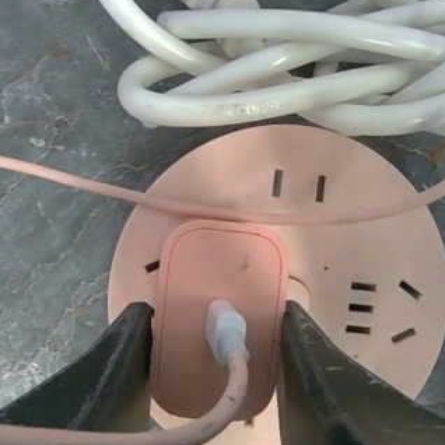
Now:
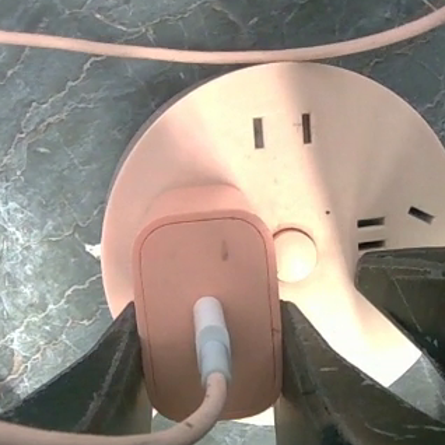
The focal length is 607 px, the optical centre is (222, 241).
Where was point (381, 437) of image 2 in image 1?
on the gripper
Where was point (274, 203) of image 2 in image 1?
hidden
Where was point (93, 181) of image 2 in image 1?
hidden
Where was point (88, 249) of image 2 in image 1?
hidden
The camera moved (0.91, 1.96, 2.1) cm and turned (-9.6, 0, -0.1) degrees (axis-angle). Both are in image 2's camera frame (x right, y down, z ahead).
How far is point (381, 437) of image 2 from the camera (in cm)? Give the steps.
Same point in image 1: it moves with the camera, so can't triangulate
Depth ≈ 7.2 cm
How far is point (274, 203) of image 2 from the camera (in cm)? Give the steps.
Same point in image 1: hidden, so can't triangulate
Depth ≈ 15.6 cm
